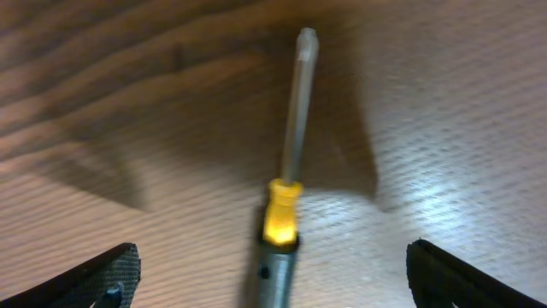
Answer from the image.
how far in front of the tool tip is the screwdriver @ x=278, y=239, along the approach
0.017 m
